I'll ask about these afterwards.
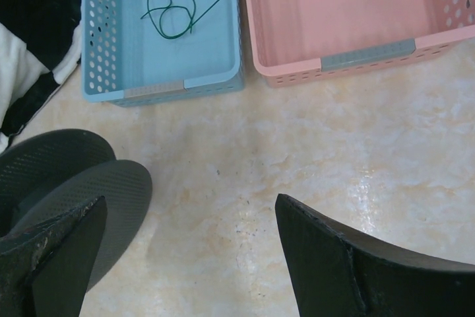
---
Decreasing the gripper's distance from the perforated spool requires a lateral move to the left.
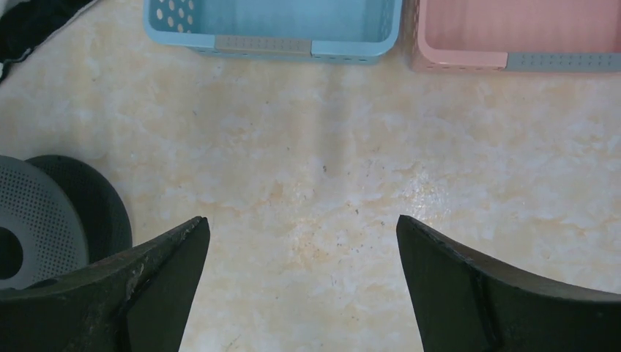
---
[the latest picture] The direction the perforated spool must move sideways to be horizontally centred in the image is right.
